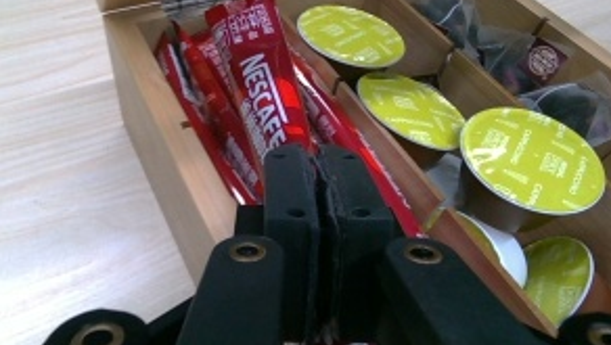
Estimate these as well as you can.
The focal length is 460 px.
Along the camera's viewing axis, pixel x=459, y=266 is 7.0 cm out.
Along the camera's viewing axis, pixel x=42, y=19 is 30.2 cm out.
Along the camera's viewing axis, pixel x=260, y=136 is 13.1 cm out.
